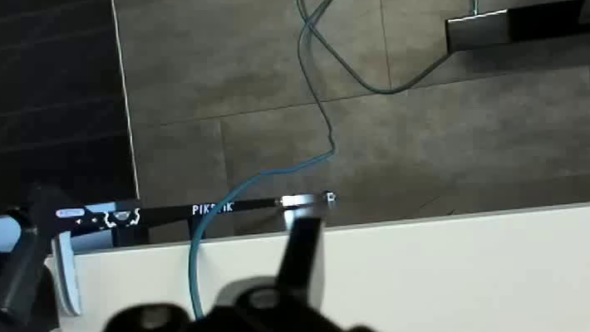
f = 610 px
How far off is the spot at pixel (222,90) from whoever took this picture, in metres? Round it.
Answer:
1.66m or so.
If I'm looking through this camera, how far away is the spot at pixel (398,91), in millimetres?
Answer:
1465mm, roughly.
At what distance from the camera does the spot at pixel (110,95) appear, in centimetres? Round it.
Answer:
175cm, roughly.
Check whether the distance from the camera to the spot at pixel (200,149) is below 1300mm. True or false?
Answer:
false
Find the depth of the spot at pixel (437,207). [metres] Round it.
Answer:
I'd estimate 1.43m.
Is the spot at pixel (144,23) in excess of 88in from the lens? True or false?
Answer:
false
